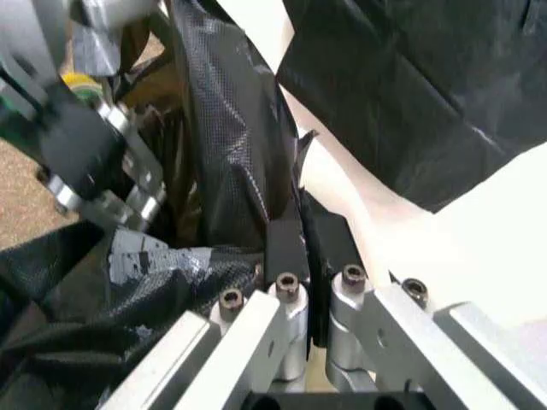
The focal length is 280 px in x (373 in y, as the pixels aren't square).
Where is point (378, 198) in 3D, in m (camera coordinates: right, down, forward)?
(0.204, -0.012, 0.521)

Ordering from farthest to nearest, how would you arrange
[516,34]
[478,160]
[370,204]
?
[370,204] → [478,160] → [516,34]

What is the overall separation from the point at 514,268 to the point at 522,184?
128mm

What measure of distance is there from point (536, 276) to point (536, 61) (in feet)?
1.002

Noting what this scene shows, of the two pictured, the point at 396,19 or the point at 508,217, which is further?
the point at 508,217

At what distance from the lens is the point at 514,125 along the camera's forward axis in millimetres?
328

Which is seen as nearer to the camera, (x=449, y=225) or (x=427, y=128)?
(x=427, y=128)

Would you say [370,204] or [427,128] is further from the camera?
[370,204]

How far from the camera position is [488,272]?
0.484 meters

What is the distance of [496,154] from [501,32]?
132mm

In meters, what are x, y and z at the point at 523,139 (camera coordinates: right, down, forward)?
(0.317, -0.063, 0.340)

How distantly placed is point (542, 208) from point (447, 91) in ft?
0.766

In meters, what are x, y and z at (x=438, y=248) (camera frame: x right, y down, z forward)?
(0.312, 0.058, 0.510)

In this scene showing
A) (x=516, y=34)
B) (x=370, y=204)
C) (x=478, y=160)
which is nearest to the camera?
(x=516, y=34)

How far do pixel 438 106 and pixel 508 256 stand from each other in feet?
0.908

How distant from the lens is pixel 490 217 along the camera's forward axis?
440mm

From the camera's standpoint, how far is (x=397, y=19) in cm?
29.9

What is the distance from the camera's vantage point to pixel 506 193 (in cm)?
41.5

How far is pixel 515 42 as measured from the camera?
0.276 metres

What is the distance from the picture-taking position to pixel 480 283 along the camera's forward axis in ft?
1.645

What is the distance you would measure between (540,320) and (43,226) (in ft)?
2.661

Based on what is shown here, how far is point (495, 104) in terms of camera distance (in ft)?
1.035

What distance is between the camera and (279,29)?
18.59 inches
